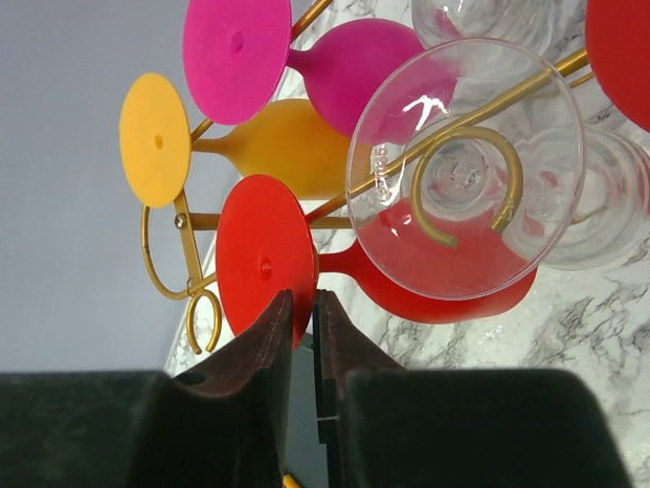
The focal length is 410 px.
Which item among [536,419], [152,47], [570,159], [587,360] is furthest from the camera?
[152,47]

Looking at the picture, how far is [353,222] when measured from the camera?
0.432ft

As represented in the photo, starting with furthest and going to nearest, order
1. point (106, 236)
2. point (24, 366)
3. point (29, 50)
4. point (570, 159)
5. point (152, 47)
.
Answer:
point (24, 366), point (106, 236), point (152, 47), point (29, 50), point (570, 159)

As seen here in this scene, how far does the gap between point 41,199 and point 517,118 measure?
1.965 ft

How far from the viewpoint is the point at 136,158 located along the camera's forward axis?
24.6 centimetres

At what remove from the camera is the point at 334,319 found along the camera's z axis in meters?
0.112

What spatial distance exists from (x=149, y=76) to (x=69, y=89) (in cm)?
32.3

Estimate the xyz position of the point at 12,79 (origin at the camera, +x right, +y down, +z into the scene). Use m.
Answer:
(-0.328, -0.173, 0.428)

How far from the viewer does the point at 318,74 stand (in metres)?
0.229

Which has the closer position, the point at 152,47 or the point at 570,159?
the point at 570,159

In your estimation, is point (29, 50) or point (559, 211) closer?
point (559, 211)

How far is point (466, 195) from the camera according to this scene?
109 mm

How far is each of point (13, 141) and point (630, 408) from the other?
2.304ft

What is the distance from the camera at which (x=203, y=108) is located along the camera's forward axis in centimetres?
20.1

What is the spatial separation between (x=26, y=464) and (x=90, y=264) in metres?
0.714

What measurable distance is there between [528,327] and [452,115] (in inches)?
15.03

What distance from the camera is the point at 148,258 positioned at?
0.261 meters

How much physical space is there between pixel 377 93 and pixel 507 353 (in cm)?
40.4

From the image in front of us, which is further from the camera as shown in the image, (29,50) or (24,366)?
(24,366)

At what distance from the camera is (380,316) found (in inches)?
21.62

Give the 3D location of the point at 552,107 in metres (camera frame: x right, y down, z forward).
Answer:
(0.053, -0.032, 0.096)

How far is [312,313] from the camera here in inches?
5.13

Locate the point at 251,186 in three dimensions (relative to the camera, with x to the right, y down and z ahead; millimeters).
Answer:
(-29, -23, 164)
